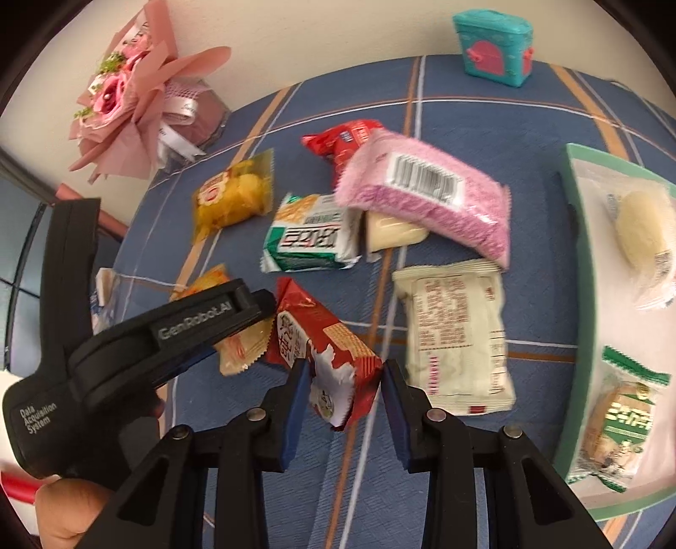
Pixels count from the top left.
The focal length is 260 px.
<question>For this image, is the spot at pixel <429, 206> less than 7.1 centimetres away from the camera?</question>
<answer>No</answer>
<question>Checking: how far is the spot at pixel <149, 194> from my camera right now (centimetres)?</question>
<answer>Roughly 45.2 centimetres from the viewpoint.</answer>
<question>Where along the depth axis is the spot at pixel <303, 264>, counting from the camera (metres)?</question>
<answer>It's about 0.172 metres away.</answer>
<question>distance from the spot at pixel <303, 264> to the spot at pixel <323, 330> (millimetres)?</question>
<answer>I'd say 67 millimetres.</answer>
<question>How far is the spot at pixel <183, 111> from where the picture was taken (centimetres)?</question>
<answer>The depth is 24.1 centimetres.</answer>
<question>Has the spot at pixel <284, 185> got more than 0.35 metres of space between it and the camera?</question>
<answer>No</answer>
